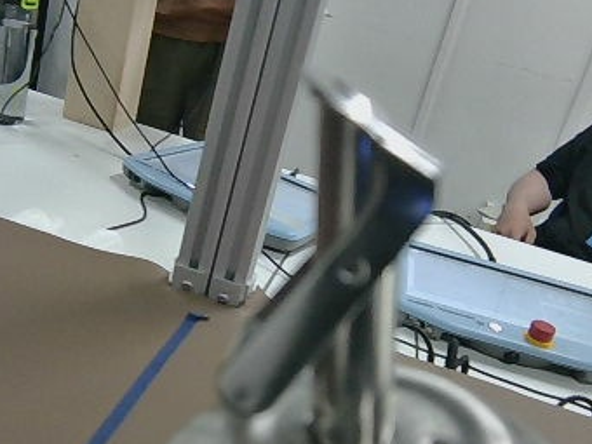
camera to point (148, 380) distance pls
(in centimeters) Roughly 55.0 cm.
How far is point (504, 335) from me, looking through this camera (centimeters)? Roughly 92.5 cm.
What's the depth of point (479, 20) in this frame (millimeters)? Roughly 2423 mm.
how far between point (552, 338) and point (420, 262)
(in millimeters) Roughly 207 mm.
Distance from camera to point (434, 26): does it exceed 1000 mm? Yes.
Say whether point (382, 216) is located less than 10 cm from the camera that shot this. No.
